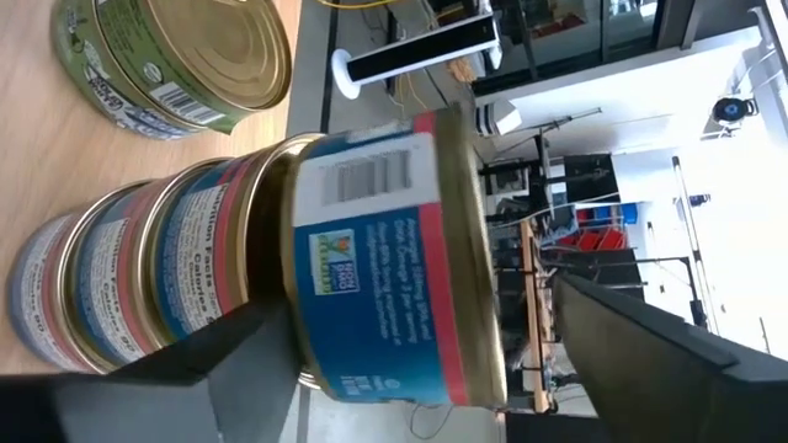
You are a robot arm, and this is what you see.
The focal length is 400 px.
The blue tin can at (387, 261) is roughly four centimetres across.
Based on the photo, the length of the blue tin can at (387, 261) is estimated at six centimetres.
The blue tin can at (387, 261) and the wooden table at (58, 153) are eighteen centimetres apart.
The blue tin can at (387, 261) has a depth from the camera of eight centimetres.
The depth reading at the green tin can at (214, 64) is eighteen centimetres.
